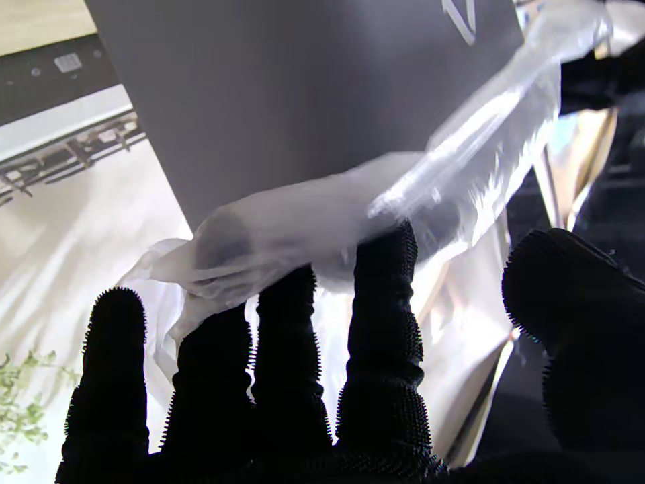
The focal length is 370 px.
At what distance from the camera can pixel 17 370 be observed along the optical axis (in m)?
0.347

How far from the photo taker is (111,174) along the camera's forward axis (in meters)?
0.439

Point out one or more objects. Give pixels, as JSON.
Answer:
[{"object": "garbage bag", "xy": [306, 222]}]

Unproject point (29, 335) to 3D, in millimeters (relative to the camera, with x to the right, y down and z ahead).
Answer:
(-307, 98, 359)

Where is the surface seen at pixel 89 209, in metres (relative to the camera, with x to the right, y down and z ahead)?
(-0.279, -0.039, 0.418)

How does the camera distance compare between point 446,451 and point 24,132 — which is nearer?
point 24,132

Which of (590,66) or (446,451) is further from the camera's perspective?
(446,451)

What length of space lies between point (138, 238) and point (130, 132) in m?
0.139

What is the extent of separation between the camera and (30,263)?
37.0 cm

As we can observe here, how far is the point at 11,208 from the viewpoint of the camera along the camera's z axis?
0.363m

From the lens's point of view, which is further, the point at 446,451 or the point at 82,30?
the point at 446,451

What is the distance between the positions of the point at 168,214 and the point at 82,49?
224mm

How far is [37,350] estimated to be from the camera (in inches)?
14.26

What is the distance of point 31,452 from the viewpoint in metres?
0.348

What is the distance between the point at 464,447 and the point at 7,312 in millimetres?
975

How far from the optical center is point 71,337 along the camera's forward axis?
387mm

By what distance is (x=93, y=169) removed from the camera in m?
0.426
